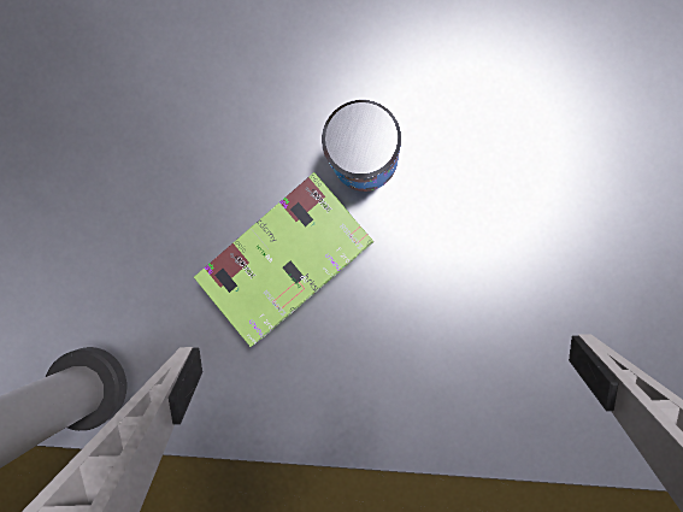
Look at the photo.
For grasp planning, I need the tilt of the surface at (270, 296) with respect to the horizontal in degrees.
0°
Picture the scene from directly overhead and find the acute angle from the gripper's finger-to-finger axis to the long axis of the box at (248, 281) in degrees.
39°
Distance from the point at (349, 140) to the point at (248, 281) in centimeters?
17.7 centimeters
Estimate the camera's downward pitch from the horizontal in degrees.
85°
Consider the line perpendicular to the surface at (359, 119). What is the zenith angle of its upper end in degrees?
0°
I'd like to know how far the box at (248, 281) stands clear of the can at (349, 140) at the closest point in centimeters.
1.6 centimeters
